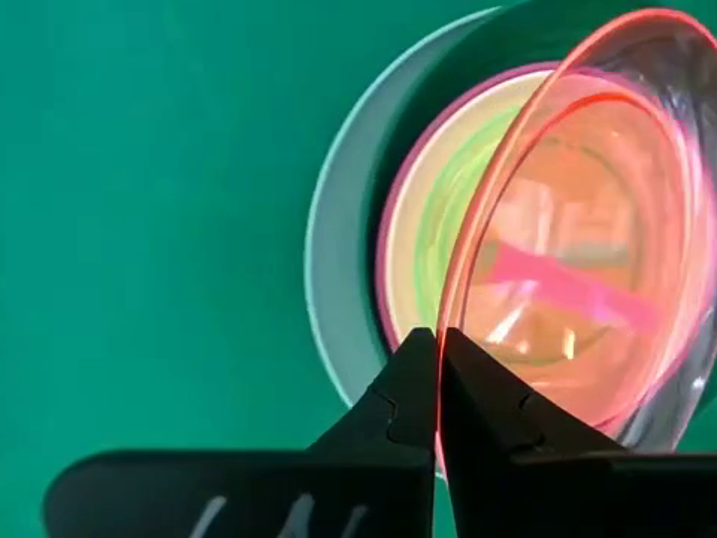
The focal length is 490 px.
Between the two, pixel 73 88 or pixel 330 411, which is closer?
pixel 73 88

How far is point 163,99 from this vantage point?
0.756ft

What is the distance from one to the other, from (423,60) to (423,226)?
85 millimetres

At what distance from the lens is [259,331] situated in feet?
0.82

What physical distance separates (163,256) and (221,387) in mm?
71

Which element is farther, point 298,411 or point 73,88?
point 298,411

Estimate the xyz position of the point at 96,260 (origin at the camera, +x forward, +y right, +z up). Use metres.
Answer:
(0.232, -0.121, 0.004)

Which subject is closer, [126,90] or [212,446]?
[126,90]

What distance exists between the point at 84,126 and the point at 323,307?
13.5 cm

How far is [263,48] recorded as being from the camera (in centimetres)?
23.7

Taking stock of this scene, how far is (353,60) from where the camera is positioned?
9.69 inches

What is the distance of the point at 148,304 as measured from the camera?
0.781 ft

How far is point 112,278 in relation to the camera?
23.4cm

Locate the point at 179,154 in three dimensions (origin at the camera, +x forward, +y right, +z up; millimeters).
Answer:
(234, -84, 54)

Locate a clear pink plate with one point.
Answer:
(613, 224)

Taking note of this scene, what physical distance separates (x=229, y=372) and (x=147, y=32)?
165 millimetres

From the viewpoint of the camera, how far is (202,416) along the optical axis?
0.25m

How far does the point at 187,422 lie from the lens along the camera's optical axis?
0.25 meters
